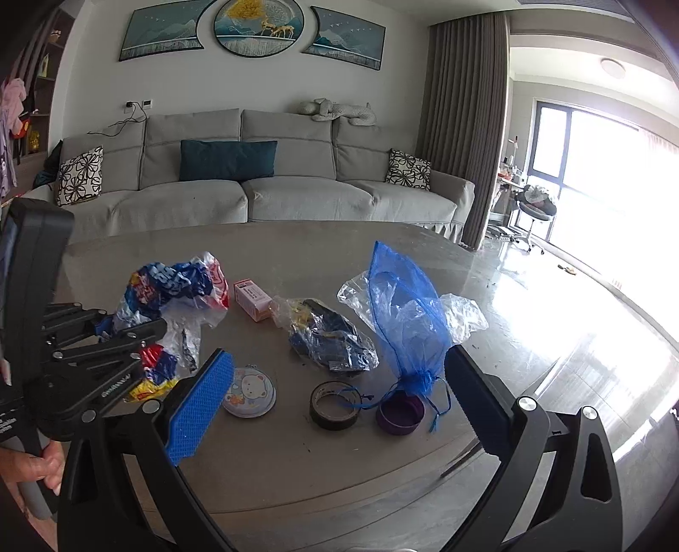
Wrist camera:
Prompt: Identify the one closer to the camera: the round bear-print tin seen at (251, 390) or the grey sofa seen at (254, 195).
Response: the round bear-print tin

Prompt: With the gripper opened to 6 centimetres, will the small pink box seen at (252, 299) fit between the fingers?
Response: yes

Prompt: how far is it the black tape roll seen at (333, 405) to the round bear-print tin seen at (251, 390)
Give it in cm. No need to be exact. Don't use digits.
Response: eight centimetres

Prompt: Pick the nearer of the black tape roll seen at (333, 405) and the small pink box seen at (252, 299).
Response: the black tape roll

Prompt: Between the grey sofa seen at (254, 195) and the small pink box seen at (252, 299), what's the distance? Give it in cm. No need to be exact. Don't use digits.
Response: one hundred seven centimetres

